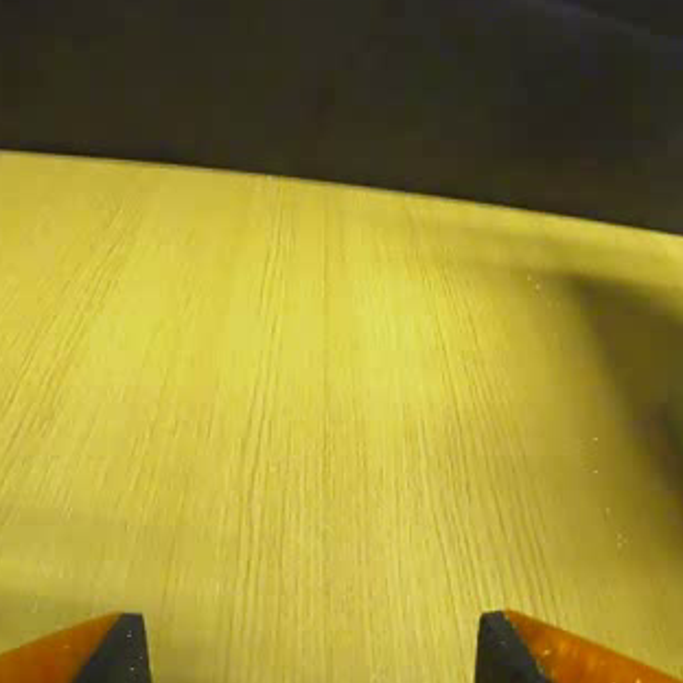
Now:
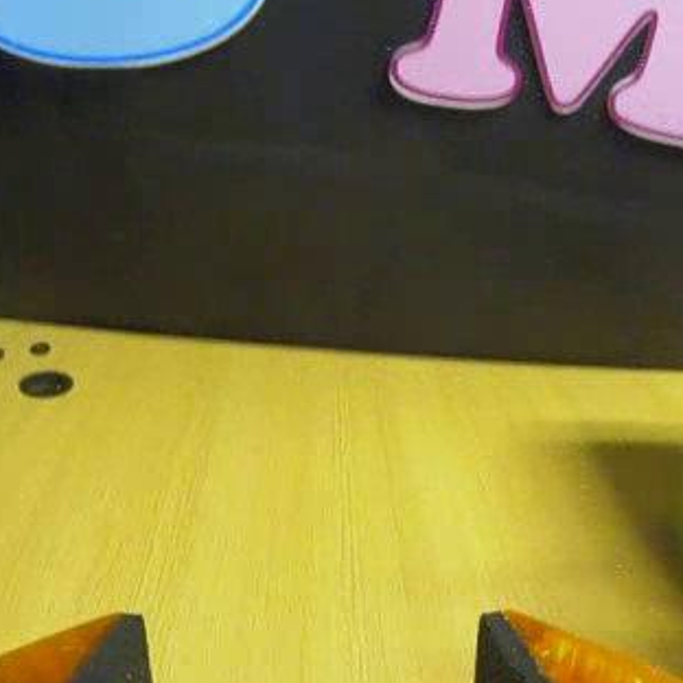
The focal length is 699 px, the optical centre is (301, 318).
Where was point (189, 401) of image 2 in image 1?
[101, 232]
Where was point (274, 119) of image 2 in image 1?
out of view
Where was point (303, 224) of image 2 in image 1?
[243, 27]
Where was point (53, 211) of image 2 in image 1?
out of view
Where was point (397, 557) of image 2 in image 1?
[318, 424]
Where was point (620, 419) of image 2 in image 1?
[617, 275]
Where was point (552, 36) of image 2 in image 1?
out of view
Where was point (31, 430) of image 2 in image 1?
out of view
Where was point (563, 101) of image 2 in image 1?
out of view
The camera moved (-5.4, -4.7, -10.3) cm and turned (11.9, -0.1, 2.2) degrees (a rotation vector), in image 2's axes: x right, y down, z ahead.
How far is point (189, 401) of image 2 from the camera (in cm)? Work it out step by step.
In image 1: (101, 232)
Lens distortion: too large to triangulate
Estimated depth: about 63.9 cm
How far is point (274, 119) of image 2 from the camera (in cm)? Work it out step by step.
In image 1: out of view, so can't triangulate
Estimated depth: about 58.9 cm
